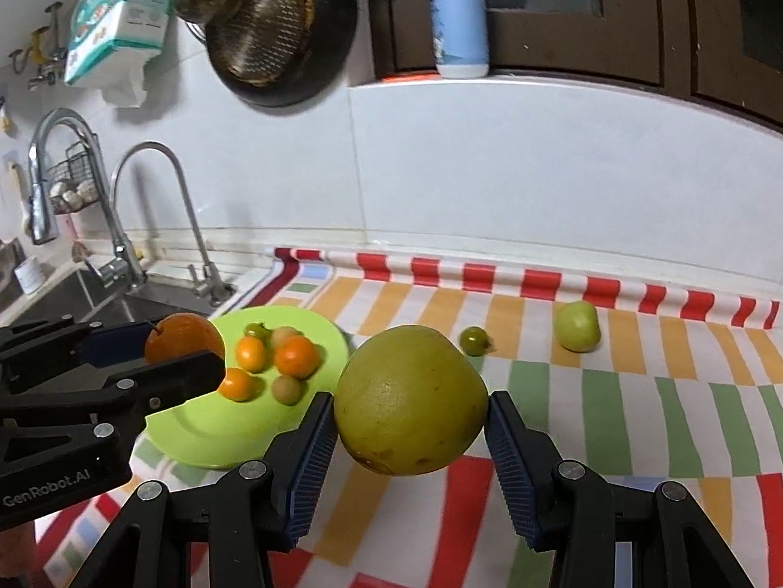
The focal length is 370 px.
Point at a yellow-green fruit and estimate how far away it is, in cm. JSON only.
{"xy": [410, 405], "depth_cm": 9.9}
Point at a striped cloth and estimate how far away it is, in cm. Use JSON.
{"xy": [417, 569], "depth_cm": 18.5}
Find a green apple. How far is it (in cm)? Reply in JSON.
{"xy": [576, 322], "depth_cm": 32.3}
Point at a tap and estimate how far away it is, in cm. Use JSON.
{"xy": [209, 284], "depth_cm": 47.5}
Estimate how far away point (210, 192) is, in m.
0.52
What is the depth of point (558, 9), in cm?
30.5
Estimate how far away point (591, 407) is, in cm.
27.9
